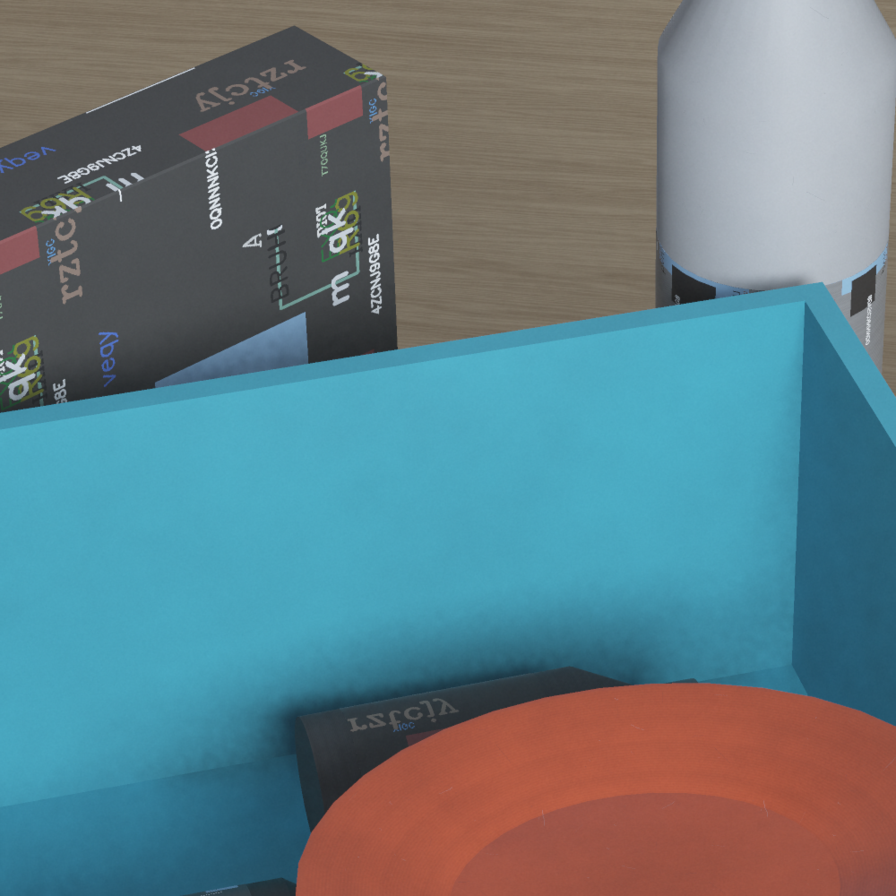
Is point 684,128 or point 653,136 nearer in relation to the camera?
point 684,128

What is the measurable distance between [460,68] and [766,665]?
6.036ft

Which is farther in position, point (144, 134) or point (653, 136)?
point (653, 136)

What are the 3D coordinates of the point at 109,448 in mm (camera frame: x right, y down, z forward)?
(-118, 0, 1242)

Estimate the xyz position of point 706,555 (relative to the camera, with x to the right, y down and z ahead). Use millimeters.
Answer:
(97, 40, 1334)

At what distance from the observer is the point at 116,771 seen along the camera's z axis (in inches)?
52.09

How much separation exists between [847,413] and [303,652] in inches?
8.72

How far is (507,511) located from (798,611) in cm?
13.0

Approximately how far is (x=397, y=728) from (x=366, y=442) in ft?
0.335

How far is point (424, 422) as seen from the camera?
1268 millimetres

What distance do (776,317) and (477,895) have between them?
0.903 feet

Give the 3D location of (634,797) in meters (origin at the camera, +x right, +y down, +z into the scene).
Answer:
(0.061, 0.114, 1.155)

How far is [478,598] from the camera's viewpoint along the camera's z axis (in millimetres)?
1319

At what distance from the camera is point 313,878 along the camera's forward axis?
110.2 centimetres

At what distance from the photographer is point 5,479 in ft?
4.063

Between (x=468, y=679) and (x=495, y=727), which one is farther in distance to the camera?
(x=468, y=679)

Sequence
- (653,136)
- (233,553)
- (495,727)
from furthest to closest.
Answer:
(653,136) → (233,553) → (495,727)

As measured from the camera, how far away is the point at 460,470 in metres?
1.284

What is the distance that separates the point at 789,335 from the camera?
50.66 inches

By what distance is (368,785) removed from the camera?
3.773ft

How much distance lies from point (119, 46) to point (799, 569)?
6.430ft

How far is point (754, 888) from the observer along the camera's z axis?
109.7 cm

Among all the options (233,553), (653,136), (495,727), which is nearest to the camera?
(495,727)
